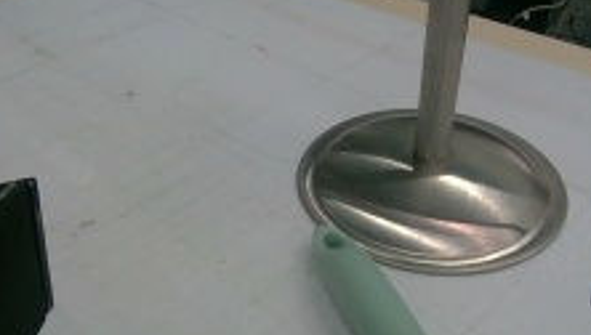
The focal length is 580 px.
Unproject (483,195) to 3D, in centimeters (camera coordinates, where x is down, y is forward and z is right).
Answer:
(1.5, 31.2, 9.8)

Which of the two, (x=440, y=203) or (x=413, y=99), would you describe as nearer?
(x=440, y=203)

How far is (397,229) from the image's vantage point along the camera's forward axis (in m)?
0.294

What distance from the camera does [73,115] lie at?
16.05 inches

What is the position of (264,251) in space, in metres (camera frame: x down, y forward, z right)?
(0.043, 0.294, -0.016)

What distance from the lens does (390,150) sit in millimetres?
349

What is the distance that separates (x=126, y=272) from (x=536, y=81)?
1.028ft

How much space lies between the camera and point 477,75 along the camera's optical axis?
1.418 ft

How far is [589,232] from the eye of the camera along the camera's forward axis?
11.83 inches

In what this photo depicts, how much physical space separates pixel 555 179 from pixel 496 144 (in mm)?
38

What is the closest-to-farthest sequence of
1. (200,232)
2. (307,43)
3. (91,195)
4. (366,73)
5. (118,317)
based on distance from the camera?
(118,317) < (200,232) < (91,195) < (366,73) < (307,43)

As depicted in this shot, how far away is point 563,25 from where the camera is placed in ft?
5.542

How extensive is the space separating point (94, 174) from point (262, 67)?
0.165 meters

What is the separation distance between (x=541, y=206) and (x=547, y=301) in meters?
0.063

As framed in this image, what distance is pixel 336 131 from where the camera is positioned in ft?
1.224

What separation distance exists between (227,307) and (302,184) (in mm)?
93

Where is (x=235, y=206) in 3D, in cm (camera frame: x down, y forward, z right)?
(2.2, 32.2, -3.4)

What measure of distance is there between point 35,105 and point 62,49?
9.8cm

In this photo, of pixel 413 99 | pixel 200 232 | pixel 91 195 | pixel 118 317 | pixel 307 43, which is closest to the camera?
pixel 118 317

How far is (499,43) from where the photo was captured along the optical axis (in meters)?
0.474

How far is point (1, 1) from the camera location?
602 mm

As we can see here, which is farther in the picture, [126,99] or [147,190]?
[126,99]

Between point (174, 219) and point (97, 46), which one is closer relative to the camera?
point (174, 219)
